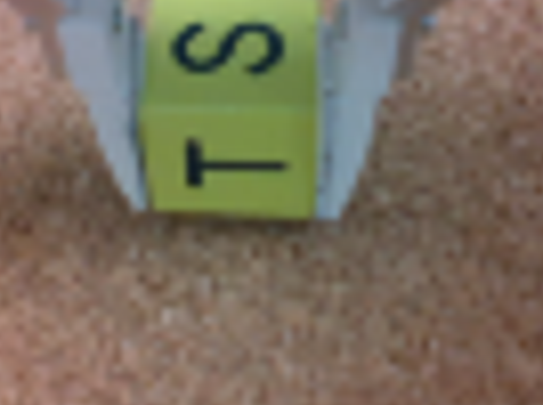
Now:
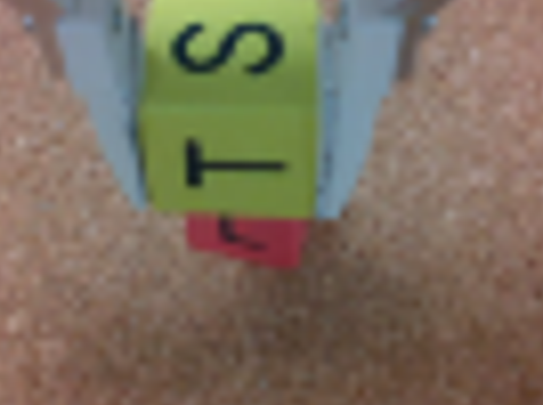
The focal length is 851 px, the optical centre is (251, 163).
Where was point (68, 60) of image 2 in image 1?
moved
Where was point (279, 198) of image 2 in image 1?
moved
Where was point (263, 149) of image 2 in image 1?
moved
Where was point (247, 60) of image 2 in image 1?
moved
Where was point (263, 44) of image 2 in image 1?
moved
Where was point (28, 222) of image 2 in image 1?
out of view
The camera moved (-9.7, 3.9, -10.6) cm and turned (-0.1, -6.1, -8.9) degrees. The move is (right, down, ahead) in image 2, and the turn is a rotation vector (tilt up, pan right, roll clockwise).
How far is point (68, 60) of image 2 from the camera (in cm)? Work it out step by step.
Same point in image 1: it moved, so can't triangulate
Depth ≈ 14.9 cm
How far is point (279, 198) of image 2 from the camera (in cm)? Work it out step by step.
Same point in image 1: it moved, so can't triangulate
Depth ≈ 18.1 cm
